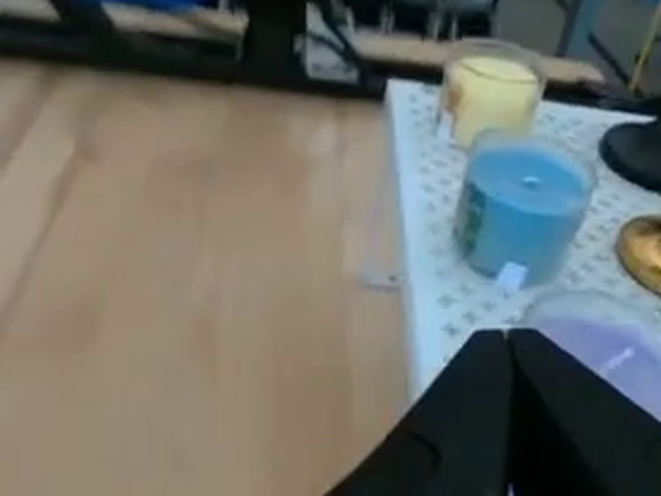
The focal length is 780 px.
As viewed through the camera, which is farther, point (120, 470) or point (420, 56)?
point (420, 56)

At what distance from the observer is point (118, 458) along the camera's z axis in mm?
384

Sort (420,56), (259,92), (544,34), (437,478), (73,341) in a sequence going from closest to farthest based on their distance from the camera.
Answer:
(437,478), (73,341), (259,92), (420,56), (544,34)

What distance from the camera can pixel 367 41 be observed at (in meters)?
0.855

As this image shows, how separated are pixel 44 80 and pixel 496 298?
0.538 metres

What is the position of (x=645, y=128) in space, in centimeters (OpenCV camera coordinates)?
(17.1, -6.5, 40.2)

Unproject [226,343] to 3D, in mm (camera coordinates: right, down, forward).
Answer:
(-58, 55, 455)

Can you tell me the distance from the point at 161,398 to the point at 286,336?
0.082 meters

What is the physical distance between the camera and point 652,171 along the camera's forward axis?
1.223 feet

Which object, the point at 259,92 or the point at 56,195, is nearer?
the point at 56,195

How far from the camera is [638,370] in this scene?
8.23 inches

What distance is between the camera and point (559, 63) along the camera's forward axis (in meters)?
0.899

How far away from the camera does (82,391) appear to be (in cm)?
41.5

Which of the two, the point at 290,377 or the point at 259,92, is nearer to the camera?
the point at 290,377

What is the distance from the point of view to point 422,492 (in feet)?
0.203

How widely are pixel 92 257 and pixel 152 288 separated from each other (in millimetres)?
48

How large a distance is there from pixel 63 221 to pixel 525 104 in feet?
1.048

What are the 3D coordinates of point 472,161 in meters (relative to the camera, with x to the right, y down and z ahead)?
(0.056, -0.034, 0.299)

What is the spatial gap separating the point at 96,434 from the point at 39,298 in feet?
0.368

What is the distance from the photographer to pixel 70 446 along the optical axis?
1.268ft

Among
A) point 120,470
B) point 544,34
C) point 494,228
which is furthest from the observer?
point 544,34

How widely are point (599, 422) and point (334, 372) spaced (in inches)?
14.76

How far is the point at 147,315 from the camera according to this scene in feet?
1.534
